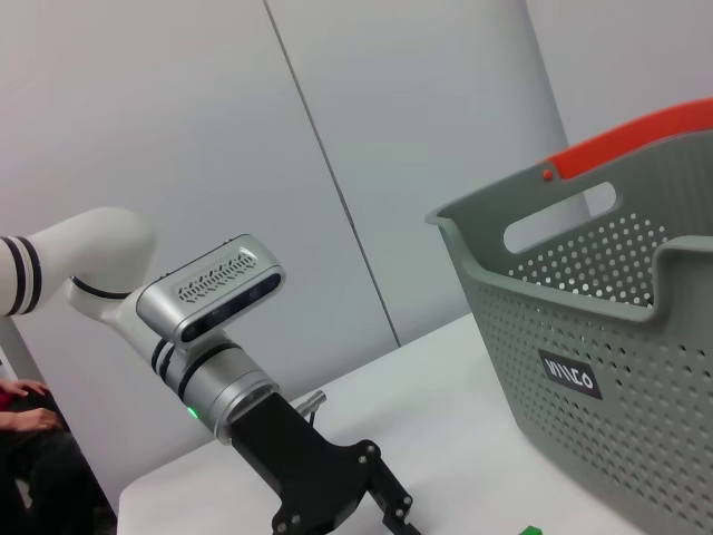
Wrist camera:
Guess how far the spot at (x=381, y=264) is from the lens. (Unit: cm) Maybe 86.6cm.
Give the 3D distance separating the spot at (x=456, y=239) and the spot at (x=433, y=191). (Unit: cm) Roughly 41.2cm in a straight line.
How far is the spot at (x=417, y=21) from where the picture was taken? (Unit: cm) Depth: 83.6cm.
Which is further into the scene, the spot at (x=433, y=191) or the spot at (x=672, y=516)? Farther: the spot at (x=433, y=191)
For the spot at (x=456, y=239) and the spot at (x=247, y=342), whose distance to the camera is larger? That would be the spot at (x=247, y=342).
